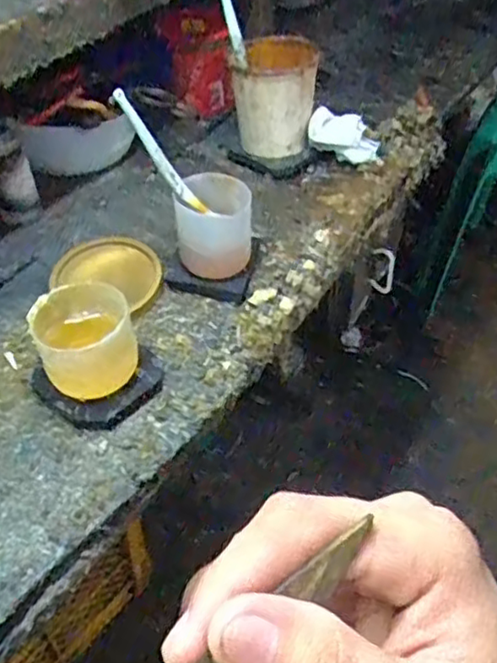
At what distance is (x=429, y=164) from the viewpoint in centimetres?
74.5

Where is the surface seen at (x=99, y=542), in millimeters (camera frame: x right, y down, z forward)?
(-99, 140, 445)

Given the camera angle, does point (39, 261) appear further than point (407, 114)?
No

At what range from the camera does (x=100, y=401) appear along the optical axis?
0.488 m

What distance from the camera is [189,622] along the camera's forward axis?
7.48 inches

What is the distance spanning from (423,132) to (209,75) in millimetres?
250

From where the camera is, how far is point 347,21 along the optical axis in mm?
1054

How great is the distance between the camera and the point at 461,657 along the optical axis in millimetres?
190

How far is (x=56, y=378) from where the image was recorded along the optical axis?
0.471 m

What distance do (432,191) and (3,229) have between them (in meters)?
0.471

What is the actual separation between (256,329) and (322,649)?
1.251 feet

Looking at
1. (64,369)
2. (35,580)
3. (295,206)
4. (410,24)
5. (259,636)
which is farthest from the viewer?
(410,24)

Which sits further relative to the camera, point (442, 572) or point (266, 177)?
point (266, 177)

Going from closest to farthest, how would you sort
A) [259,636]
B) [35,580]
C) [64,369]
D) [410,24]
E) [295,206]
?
[259,636] < [35,580] < [64,369] < [295,206] < [410,24]

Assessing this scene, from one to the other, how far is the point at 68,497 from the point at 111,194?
13.57 inches

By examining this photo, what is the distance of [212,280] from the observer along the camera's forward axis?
575mm

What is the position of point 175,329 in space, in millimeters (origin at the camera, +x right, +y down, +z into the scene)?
(-61, -2, 557)

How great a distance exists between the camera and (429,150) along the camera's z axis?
736 mm

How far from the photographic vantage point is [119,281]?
58.3cm

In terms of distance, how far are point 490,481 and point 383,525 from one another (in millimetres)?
1063

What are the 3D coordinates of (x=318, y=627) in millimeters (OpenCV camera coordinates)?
(19, 80, 182)

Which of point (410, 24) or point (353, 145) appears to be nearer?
point (353, 145)

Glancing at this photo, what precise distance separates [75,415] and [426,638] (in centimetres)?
34.5
